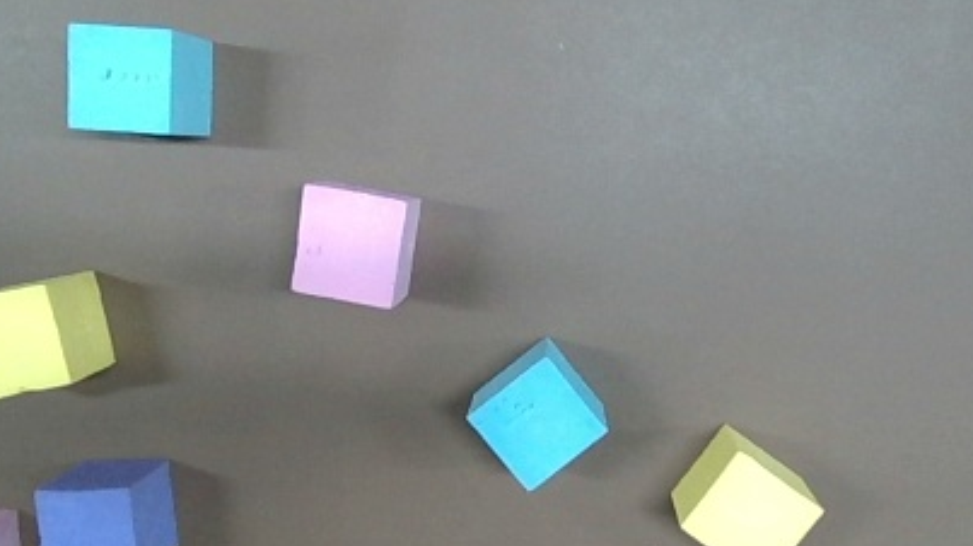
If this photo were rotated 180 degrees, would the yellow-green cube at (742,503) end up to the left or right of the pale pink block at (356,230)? Left.
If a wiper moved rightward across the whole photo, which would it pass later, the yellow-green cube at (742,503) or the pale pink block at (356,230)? The yellow-green cube.
